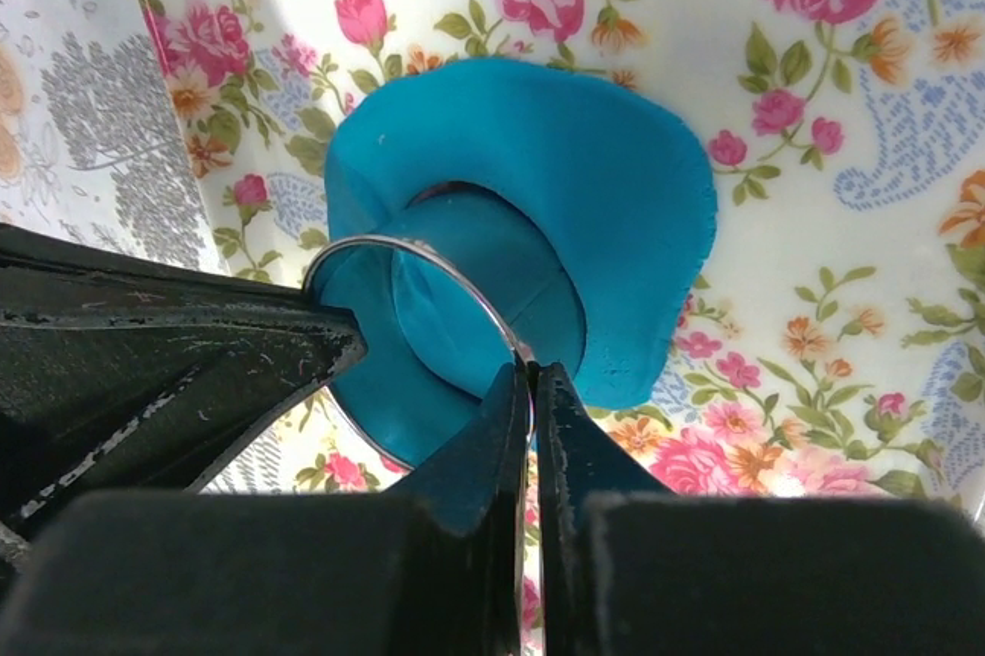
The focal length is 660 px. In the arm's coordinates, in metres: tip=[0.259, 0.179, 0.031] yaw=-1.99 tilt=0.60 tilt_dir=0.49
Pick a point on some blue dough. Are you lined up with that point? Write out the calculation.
Blue dough: at (533, 131)
Going straight down, the gripper lands at: (567, 342)
Gap right in the image ≈ -0.011 m
Gap up in the image ≈ 0.050 m
Image right, in the arm's axes = (cos(yaw), sin(yaw)) = (cos(-1.99), sin(-1.99)) = (-0.407, -0.913)
Image up, in the arm's axes = (-sin(yaw), cos(yaw)) = (0.913, -0.407)
Move = gap right × image right + gap up × image up = -0.011 × (-0.407, -0.913) + 0.050 × (0.913, -0.407) = (0.050, -0.010) m
New position = tip + move = (0.259, 0.179) + (0.050, -0.010) = (0.309, 0.169) m
Distance to move = √(0.050² + (-0.010)²) = 0.051 m
Lined up (within 0.02 m)? 0.051 ≥ 0.02, so no
